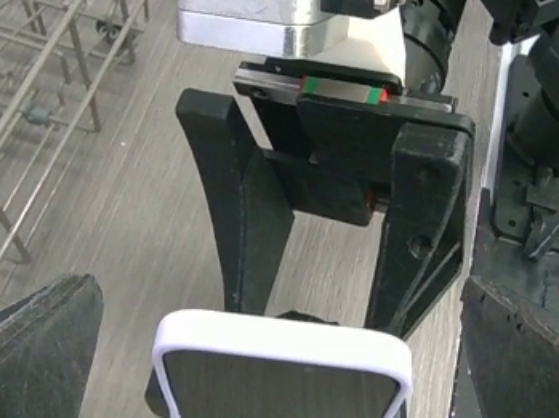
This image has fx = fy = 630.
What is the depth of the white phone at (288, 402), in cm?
19.2
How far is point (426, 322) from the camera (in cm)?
46.2
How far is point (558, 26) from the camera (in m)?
0.278
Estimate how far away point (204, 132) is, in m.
0.226
